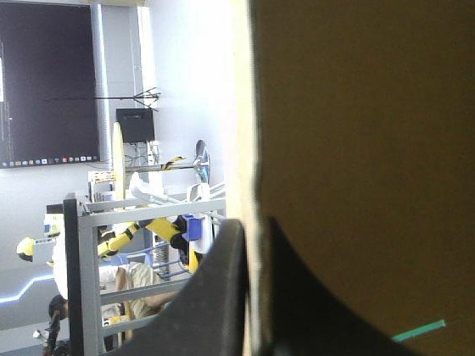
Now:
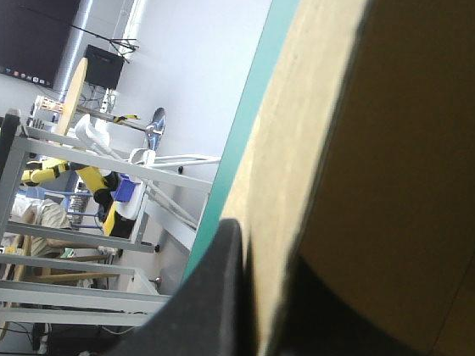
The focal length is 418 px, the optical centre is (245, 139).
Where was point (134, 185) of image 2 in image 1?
[200, 220]
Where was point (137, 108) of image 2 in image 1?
[179, 149]
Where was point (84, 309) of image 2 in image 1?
hidden
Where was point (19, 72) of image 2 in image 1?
[67, 157]
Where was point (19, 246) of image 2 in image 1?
[122, 313]
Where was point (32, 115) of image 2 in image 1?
[90, 191]
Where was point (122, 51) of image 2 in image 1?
[147, 102]
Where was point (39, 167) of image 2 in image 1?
[113, 235]
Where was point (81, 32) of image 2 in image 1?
[106, 101]
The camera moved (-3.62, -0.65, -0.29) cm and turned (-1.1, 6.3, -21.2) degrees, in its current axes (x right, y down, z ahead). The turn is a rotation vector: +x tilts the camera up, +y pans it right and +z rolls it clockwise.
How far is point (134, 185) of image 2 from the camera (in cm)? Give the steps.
Match in image 1: (200, 220)
Lens distortion: small
Without the rotation = (200, 220) rotated by (1.1, -6.3, 21.2) degrees = (129, 183)
Disparity in x = 129 − 134 = -5 px, too small to triangulate
Depth ≈ 257.3 cm
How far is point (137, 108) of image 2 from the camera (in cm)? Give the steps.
Match in image 1: (179, 149)
Lens distortion: small
Without the rotation = (179, 149) rotated by (1.1, -6.3, 21.2) degrees = (134, 108)
Disparity in x = 134 − 137 = -3 px, too small to triangulate
Depth ≈ 450.8 cm
